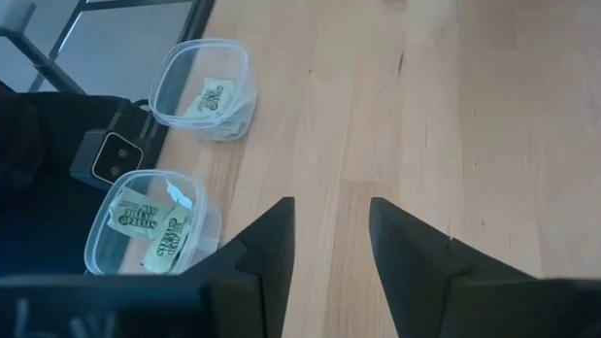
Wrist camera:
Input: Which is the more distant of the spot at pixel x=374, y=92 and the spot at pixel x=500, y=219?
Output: the spot at pixel x=374, y=92
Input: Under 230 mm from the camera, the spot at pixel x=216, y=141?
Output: no
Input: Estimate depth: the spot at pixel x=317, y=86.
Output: 302 mm
